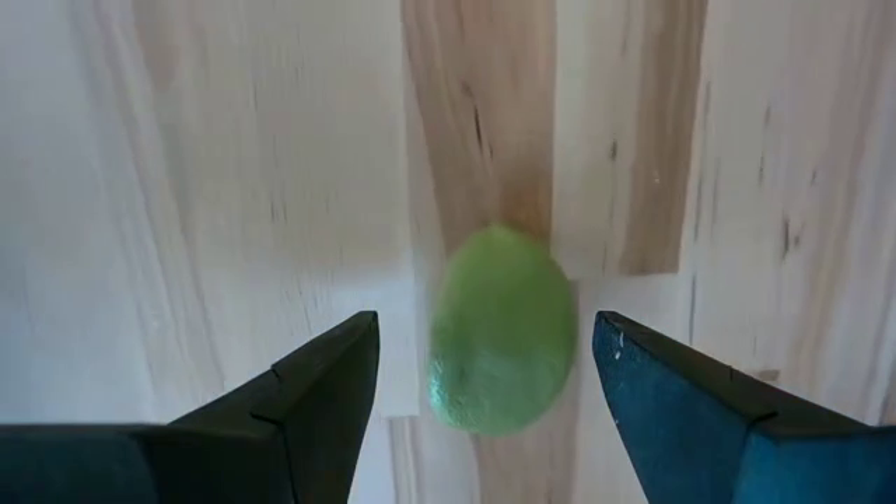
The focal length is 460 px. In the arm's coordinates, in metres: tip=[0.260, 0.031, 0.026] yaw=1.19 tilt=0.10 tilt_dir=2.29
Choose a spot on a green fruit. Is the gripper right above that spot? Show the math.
Green fruit: at (501, 349)
Spot straight below the gripper: (490, 328)
Gap right in the image ≈ 0.002 m
Gap up in the image ≈ -0.006 m
Image right, in the arm's axes = (cos(yaw), sin(yaw)) = (cos(1.19), sin(1.19)) = (0.372, 0.928)
Image up, in the arm's axes = (-sin(yaw), cos(yaw)) = (-0.928, 0.372)
Move = gap right · image right + gap up · image up = 0.002 · (0.372, 0.928) + (-0.006) · (-0.928, 0.372) = (0.006, 0.000) m
Target = tip + move = (0.260, 0.031) + (0.006, 0.000) = (0.266, 0.031) m
Distance to move = √(0.006² + 0.000²) = 0.006 m
Lined up (within 0.02 m)? 0.006 < 0.02, so yes
